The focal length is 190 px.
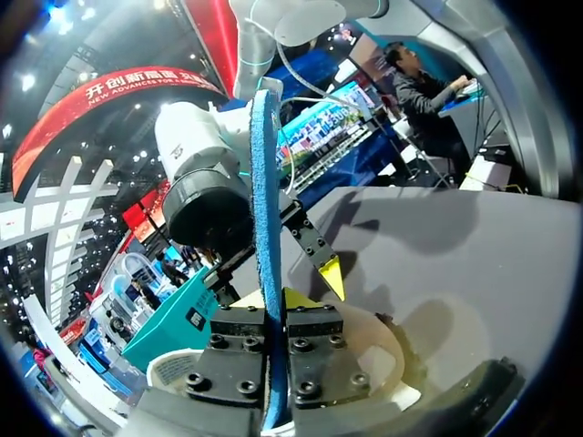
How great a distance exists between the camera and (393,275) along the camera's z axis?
228 millimetres

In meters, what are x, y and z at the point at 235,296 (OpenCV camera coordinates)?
(-0.052, 0.083, 0.187)

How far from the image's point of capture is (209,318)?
453 mm

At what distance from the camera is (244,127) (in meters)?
0.275

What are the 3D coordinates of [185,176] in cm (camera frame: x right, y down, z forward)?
(-7.9, -3.3, 13.6)

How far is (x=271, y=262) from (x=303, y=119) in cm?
243.6

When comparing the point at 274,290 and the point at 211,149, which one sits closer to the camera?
the point at 274,290

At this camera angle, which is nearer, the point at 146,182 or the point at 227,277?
the point at 227,277

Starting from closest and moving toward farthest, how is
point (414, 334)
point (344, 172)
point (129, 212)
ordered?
point (414, 334), point (344, 172), point (129, 212)

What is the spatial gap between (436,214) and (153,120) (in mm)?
5831

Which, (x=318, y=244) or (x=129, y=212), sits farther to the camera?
(x=129, y=212)

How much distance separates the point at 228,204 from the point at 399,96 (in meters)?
1.334

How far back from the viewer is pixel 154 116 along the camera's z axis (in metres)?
3.697

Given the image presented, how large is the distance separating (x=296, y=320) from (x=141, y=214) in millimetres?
7449

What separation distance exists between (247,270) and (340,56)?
5386 millimetres

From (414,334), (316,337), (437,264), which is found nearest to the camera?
(316,337)

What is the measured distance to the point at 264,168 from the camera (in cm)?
7.8

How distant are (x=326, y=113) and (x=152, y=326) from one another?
258.8cm

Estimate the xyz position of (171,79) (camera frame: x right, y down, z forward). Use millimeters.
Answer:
(-2766, -3376, 3177)

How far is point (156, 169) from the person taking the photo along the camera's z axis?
549.3 cm

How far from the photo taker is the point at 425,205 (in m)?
0.283

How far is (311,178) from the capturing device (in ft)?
7.833

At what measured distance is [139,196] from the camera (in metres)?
5.515
